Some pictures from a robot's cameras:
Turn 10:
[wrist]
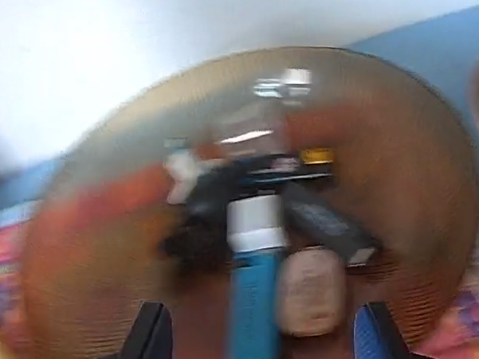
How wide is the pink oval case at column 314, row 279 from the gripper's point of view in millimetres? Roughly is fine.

40

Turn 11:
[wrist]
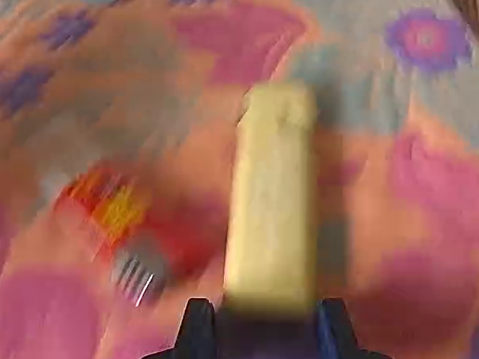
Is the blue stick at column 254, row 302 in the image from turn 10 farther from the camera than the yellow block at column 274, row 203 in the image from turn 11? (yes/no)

yes

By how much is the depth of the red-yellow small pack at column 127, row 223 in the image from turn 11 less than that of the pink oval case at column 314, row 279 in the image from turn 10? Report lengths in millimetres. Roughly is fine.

144

